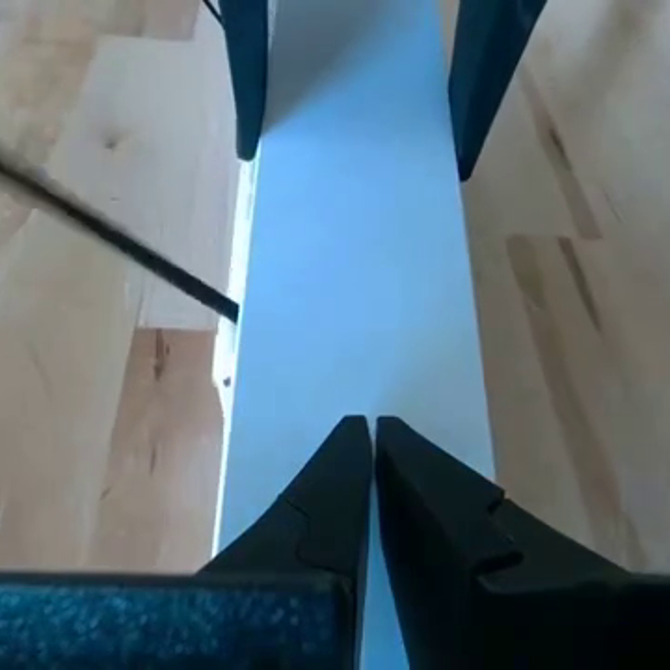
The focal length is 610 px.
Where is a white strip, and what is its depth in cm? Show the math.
Location: (356, 326)
Endpoints: (248, 272), (469, 272)
Apparent span = 469 − 248 = 221 px
Physical span ≈ 4.7 cm
Depth = focal length × physical span ÷ apparent span = 610 × 4.7 ÷ 221 = 13.0 cm
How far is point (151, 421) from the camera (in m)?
0.157
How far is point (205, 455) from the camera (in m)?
0.153
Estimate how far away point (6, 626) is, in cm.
3.5
